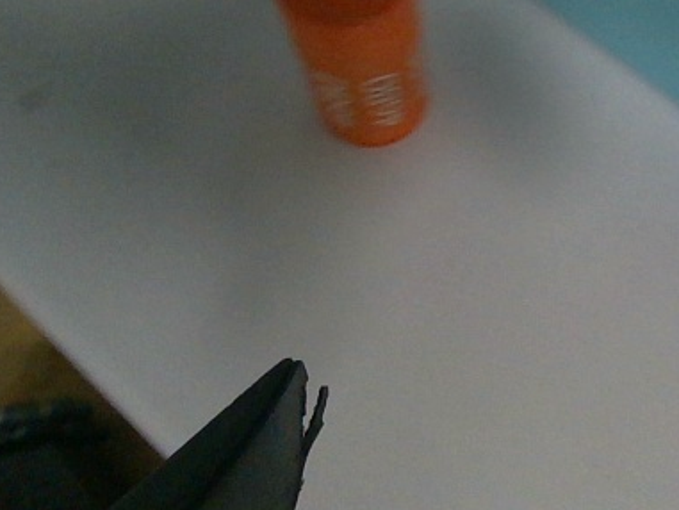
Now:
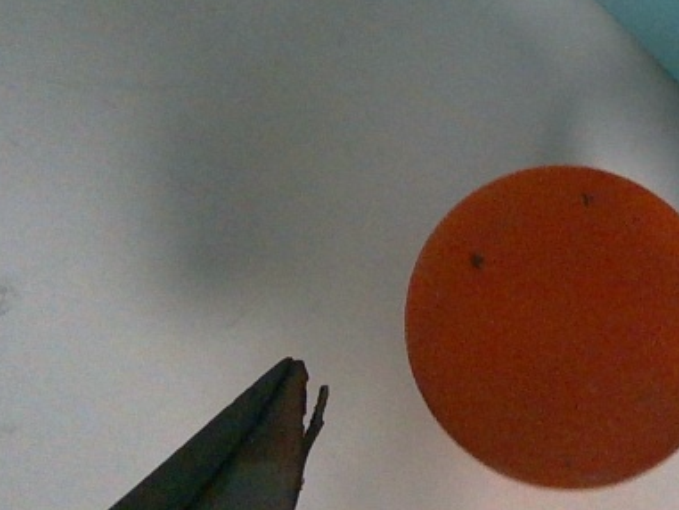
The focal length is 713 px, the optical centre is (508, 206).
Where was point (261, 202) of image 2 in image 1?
[181, 34]
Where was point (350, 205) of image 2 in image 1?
[237, 29]
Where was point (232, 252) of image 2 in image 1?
[168, 62]
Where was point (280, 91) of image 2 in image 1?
out of view
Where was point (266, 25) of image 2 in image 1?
out of view
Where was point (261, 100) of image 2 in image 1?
out of view
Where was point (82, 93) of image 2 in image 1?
out of view
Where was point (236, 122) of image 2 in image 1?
out of view
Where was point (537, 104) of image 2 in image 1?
out of view
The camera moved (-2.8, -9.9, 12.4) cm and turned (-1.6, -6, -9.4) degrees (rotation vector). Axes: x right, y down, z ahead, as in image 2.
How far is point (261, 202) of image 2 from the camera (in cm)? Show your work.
Same point in image 1: (181, 34)
Lens distortion: small
Without the rotation = (181, 34) rotated by (1.6, 6, 9.4) degrees = (298, -24)
Shift in y = -24 − 202 = -226 px
Pixels from centre = -24 − 206 = -230 px
Depth = (focal length × move down − pixels from centre × move ahead) / shift = (713 × (-9.9) − (-230) × 12.4) / (-226) = (-7058.7 − (-2852)) / (-226) = -4206.7 / (-226) = 18.6 cm
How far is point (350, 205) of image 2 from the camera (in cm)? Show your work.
Same point in image 1: (237, 29)
Lens distortion: small
Without the rotation = (237, 29) rotated by (1.6, 6, 9.4) degrees = (350, -21)
Shift in y = -21 − 205 = -226 px
Pixels from centre = -21 − 206 = -227 px
Depth = (focal length × move down − pixels from centre × move ahead) / shift = (713 × (-9.9) − (-227) × 12.4) / (-226) = (-7058.7 − (-2814.8)) / (-226) = -4243.9 / (-226) = 18.8 cm
